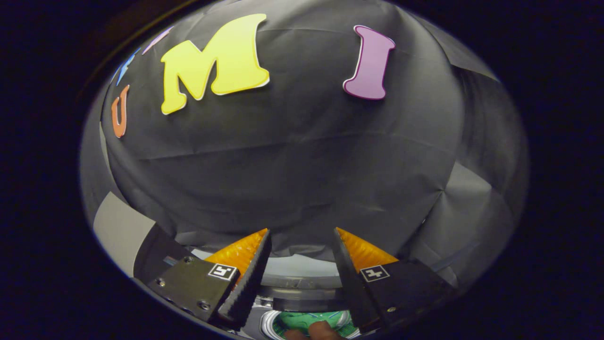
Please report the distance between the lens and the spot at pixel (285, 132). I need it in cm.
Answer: 39.0cm
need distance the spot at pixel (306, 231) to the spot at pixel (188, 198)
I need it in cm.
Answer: 62.4cm
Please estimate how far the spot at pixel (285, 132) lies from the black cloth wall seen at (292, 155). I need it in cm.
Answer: 8.4cm
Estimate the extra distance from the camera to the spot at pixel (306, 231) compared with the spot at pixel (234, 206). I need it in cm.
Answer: 18.8cm
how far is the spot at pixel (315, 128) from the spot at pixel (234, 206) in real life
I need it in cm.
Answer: 47.6cm
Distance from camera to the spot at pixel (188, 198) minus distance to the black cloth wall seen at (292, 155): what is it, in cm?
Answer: 8.3cm
